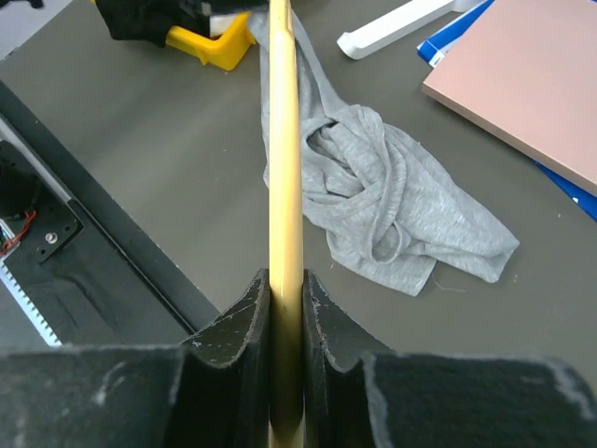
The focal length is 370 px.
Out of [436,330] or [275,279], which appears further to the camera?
[436,330]

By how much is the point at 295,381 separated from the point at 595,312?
0.389 metres

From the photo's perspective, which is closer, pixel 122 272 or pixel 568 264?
pixel 568 264

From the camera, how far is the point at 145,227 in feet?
1.496

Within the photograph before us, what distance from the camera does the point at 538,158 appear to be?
385 mm

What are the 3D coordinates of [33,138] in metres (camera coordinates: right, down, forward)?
(-0.392, -0.131, 0.533)

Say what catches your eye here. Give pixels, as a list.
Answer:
- hanger (284, 140)

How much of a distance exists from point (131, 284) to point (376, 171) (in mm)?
310

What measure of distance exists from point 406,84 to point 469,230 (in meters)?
0.220

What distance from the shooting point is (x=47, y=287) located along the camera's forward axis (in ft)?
1.452

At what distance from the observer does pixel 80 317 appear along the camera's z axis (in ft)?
1.398

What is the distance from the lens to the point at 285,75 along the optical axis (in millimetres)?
147

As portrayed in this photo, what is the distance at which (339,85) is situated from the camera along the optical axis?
1.558 feet

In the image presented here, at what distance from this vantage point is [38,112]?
0.535 metres

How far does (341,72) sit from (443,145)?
0.164 m

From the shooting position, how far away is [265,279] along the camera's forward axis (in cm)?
12.7

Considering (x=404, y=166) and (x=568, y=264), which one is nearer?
(x=404, y=166)

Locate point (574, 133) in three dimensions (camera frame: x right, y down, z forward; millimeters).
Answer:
(290, -99, 379)
